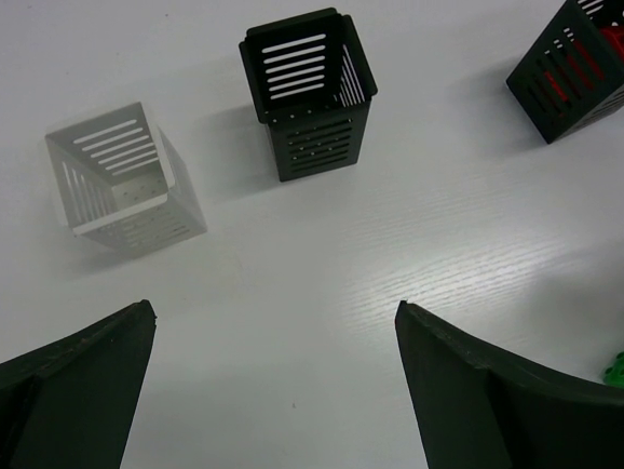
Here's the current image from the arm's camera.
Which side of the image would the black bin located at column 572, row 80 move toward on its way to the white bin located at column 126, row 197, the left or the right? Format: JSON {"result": "left"}
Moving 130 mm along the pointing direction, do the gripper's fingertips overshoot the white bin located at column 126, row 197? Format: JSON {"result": false}
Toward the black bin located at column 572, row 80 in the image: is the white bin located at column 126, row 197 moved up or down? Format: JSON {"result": "up"}
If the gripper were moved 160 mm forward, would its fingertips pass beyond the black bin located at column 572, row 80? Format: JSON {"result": false}
